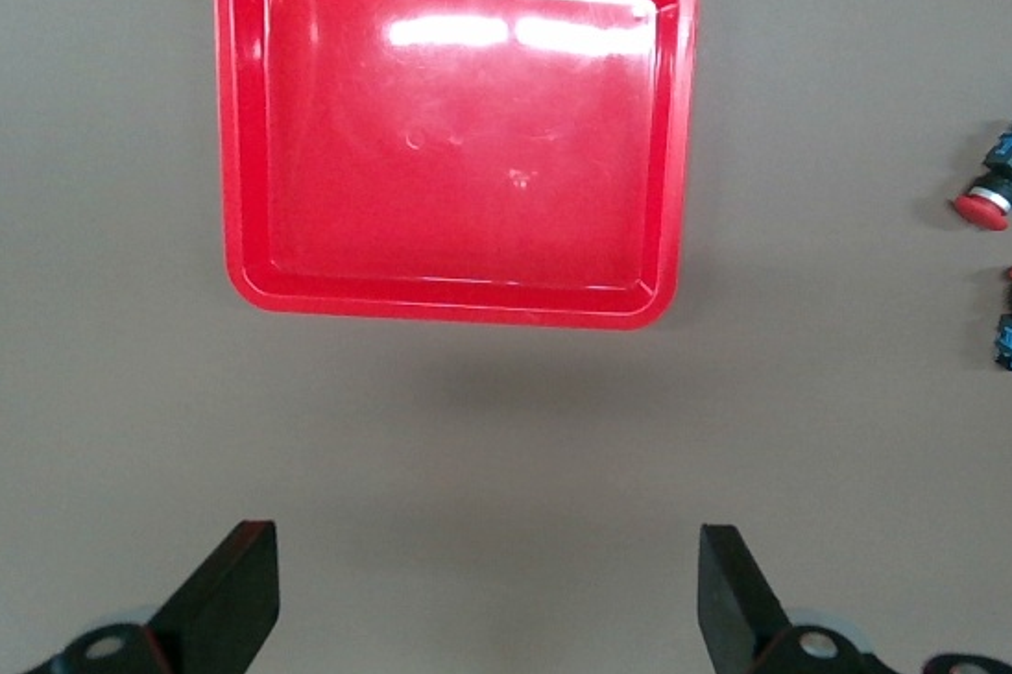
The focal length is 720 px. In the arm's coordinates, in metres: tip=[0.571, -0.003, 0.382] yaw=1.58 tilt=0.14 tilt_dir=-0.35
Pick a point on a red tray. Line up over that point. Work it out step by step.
Red tray: pixel (458, 132)
Going straight down, the gripper lands at: (548, 237)
Gap right in the picture ≈ -0.064 m
Gap up in the picture ≈ 0.080 m
Picture right, in the arm's axes = (cos(yaw), sin(yaw)) = (cos(1.58), sin(1.58)) = (-0.009, 1.000)
Picture up, in the arm's axes = (-sin(yaw), cos(yaw)) = (-1.000, -0.009)
Move = gap right × picture right + gap up × picture up = -0.064 × (-0.009, 1.000) + 0.080 × (-1.000, -0.009) = (-0.079, -0.065) m
Goal = tip + move = (0.571, -0.003) + (-0.079, -0.065) = (0.492, -0.068) m
Distance to move = √((-0.079)² + (-0.065)²) = 0.102 m
Lined up to begin with (within 0.02 m)? 0.102 ≥ 0.02, so no
